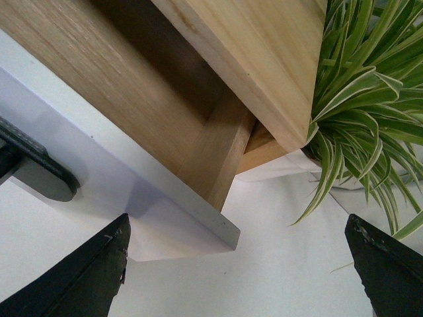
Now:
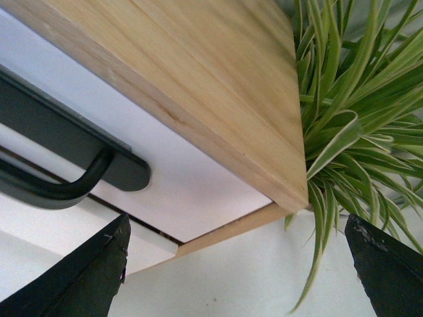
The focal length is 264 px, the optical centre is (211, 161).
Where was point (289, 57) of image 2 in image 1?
[320, 16]
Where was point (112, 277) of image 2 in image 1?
on the gripper
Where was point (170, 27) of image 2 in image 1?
out of view
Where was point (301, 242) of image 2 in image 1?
[303, 208]
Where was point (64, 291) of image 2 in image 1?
on the gripper
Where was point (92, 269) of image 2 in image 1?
on the gripper
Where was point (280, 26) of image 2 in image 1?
out of view
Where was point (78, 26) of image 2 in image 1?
out of view
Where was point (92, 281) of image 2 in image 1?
on the gripper
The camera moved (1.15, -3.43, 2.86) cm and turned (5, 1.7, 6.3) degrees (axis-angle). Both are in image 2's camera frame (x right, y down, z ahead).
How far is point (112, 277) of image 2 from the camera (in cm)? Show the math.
In image 1: it moves with the camera, so can't triangulate
Depth ~ 8.4 cm
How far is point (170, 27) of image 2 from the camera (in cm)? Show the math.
In image 1: out of view, so can't triangulate
Depth ~ 12.3 cm
